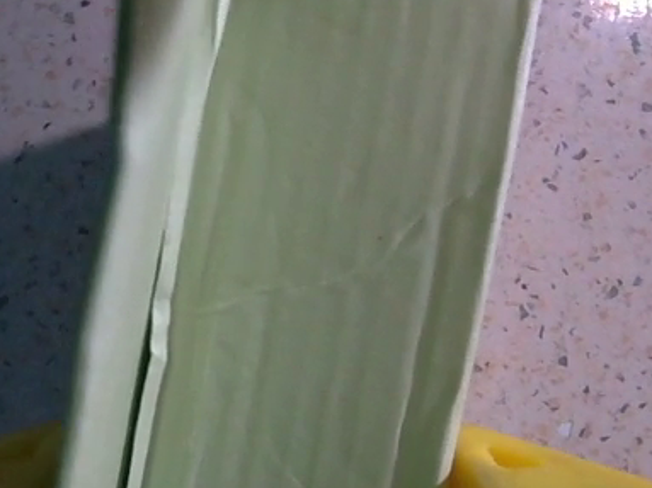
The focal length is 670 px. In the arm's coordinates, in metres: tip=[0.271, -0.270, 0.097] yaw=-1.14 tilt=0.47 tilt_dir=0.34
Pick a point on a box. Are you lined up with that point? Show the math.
Box: pixel (336, 233)
Going straight down, the gripper lands at: (260, 458)
Offset right in the image ≈ 0.007 m
Offset up in the image ≈ 0.032 m
Image right, in the arm's axes = (cos(yaw), sin(yaw)) = (cos(-1.14), sin(-1.14)) = (0.418, -0.909)
Image up, in the arm's axes = (-sin(yaw), cos(yaw)) = (0.909, 0.418)
Move = offset right × image right + offset up × image up = 0.007 × (0.418, -0.909) + 0.032 × (0.909, 0.418) = (0.032, 0.007) m
Goal = tip + move = (0.271, -0.270) + (0.032, 0.007) = (0.303, -0.263) m
Distance to move = √(0.032² + 0.007²) = 0.033 m
Lined up (within 0.02 m)? 0.033 ≥ 0.02, so no
